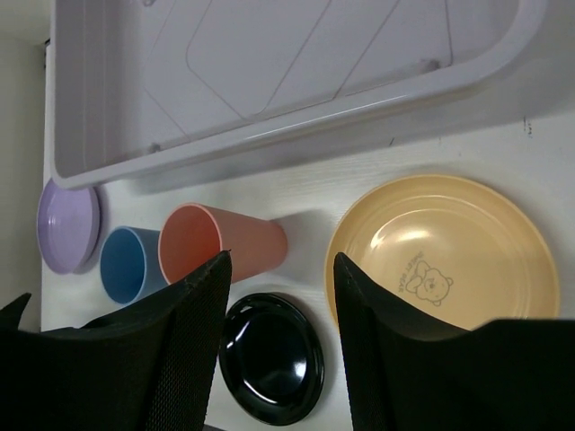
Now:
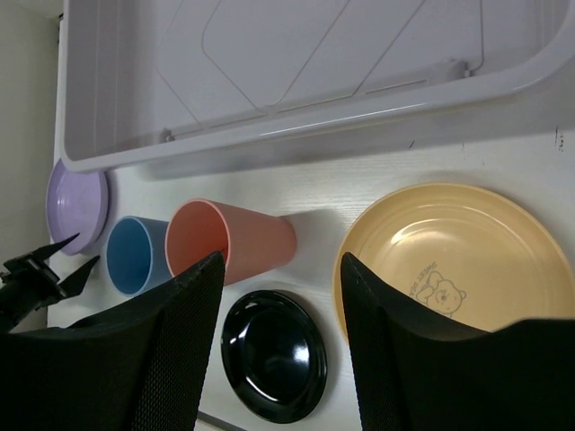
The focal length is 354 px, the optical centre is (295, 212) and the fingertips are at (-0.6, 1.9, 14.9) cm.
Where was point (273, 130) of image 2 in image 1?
[260, 133]
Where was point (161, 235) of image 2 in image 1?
[154, 244]
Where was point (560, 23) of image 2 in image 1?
[514, 15]
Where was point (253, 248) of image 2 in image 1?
[246, 249]
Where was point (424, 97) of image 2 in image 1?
[397, 91]
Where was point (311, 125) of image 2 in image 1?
[295, 125]
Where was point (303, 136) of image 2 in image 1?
[288, 136]
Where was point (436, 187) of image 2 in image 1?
[417, 179]
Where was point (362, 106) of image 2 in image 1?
[342, 104]
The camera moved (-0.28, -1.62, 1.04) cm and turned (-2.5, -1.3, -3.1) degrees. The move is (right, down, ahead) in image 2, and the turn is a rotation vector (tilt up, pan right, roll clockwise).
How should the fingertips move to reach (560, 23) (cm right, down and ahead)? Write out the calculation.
In image 1: (514, 15)
Lens distortion: small
Corrected for the turn = (514, 15) rotated by (2.5, 1.3, 3.1) degrees = (542, 4)
Disparity in y = 4 - 23 = -19 px
Pixels from centre = 4 - 212 = -208 px
Depth = (focal length × move down - pixels from centre × move ahead) / disparity = (354 × (-1.62) - (-208) × 1.04) / (-19) = (-573.48 - (-216.32)) / (-19) = -357.16 / (-19) = 18.8 cm
Right of the camera ≈ 14.2 cm
Down from the camera ≈ -10.2 cm
From the fingertips = (right, down, depth) - fingertips = (14.2, -10.2, 18.8) - (-0.6, 1.9, 14.9) = (14.8, -12.1, 3.9) cm
If I closed now, would that point be between the fingertips? no
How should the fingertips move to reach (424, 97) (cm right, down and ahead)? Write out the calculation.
In image 1: (397, 91)
Lens distortion: small
Corrected for the turn = (397, 91) rotated by (2.5, 1.3, 3.1) degrees = (414, 79)
Disparity in y = 79 - 97 = -18 px
Pixels from centre = 79 - 212 = -133 px
Depth = (focal length × move down - pixels from centre × move ahead) / disparity = (354 × (-1.62) - (-133) × 1.04) / (-18) = (-573.48 - (-138.32)) / (-18) = -435.16 / (-18) = 24.2 cm
Right of the camera ≈ 8.9 cm
Down from the camera ≈ -8.0 cm
From the fingertips = (right, down, depth) - fingertips = (8.9, -8.0, 24.2) - (-0.6, 1.9, 14.9) = (9.5, -9.9, 9.3) cm
If I closed now, would that point be between the fingertips? no
